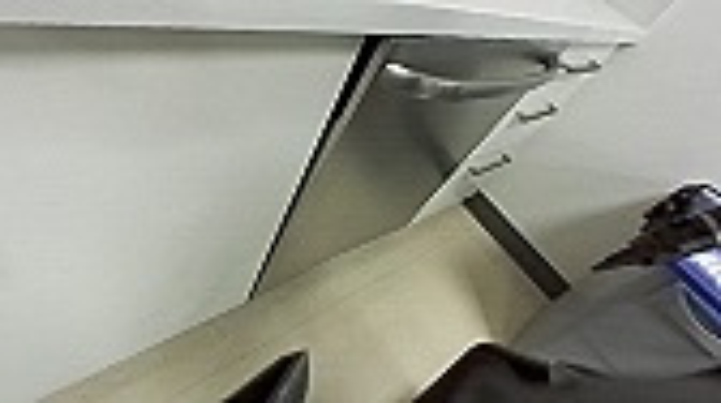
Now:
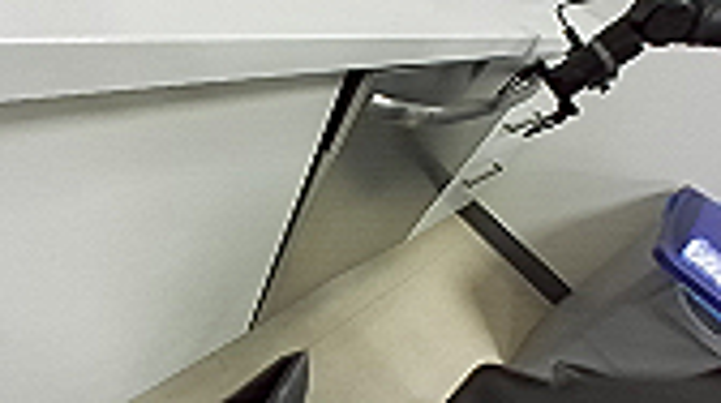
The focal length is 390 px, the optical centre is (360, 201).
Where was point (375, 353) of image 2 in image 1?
[370, 333]
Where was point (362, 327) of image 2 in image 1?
[359, 307]
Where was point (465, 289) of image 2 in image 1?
[464, 277]
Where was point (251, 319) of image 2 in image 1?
[250, 288]
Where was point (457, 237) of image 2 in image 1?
[459, 227]
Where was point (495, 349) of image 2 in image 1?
[490, 336]
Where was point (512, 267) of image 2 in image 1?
[512, 260]
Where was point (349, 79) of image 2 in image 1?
[366, 44]
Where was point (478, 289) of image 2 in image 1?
[476, 278]
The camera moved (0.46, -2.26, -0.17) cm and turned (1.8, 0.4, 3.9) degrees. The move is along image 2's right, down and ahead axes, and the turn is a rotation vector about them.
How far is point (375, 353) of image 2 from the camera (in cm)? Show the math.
Match in image 1: (370, 333)
Lens distortion: small
With the camera's turn undone = (370, 333) rotated by (-1.8, -0.4, -3.9) degrees = (377, 346)
Shift in y = 346 − 353 = -7 px, too small to triangulate
Depth ≈ 113.9 cm
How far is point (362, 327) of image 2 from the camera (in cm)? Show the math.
Match in image 1: (359, 307)
Lens distortion: small
With the camera's turn undone = (359, 307) rotated by (-1.8, -0.4, -3.9) degrees = (364, 320)
Shift in y = 320 − 327 = -7 px, too small to triangulate
Depth ≈ 118.3 cm
